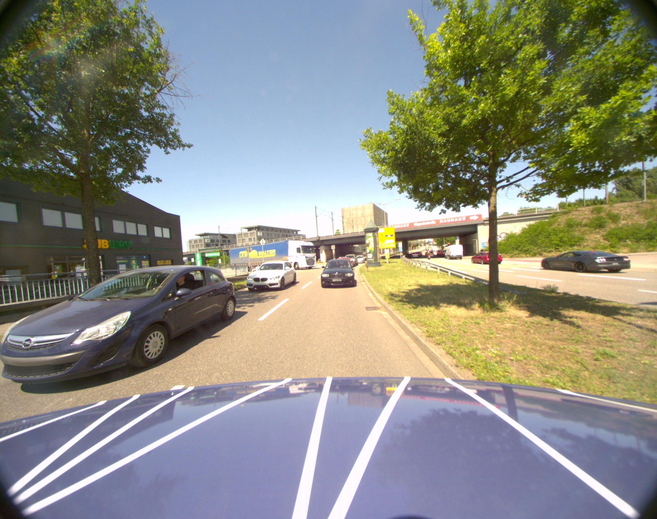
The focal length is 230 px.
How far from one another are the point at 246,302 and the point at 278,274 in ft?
8.74

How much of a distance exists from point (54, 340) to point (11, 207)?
17256 mm

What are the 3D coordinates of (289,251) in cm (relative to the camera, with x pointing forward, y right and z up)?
(3140, -550, 147)

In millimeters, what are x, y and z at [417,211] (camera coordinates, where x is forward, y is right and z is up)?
(7718, 2918, 1679)

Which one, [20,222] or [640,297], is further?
[20,222]

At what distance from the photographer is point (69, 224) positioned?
15149mm

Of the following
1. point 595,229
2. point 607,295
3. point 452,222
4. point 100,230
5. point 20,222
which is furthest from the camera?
point 452,222

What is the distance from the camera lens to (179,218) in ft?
86.6

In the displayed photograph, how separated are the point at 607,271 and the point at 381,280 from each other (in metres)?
12.7

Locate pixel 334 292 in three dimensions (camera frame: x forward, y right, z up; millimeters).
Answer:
(10840, 231, -1429)

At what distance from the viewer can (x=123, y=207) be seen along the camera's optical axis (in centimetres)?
657

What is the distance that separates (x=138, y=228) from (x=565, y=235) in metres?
49.8

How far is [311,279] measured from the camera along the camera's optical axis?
17.7 m

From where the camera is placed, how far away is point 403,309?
6.49m

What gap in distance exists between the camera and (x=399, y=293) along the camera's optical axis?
9.11 meters

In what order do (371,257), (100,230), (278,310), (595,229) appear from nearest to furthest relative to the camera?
(278,310)
(100,230)
(371,257)
(595,229)

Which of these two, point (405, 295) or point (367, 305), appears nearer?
point (367, 305)

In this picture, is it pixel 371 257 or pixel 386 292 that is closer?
pixel 386 292

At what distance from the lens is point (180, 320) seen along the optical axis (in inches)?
161

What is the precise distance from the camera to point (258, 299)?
9.71m

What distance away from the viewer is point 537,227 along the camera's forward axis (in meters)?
34.6

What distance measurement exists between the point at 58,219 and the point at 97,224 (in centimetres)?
248

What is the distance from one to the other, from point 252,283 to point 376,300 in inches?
236
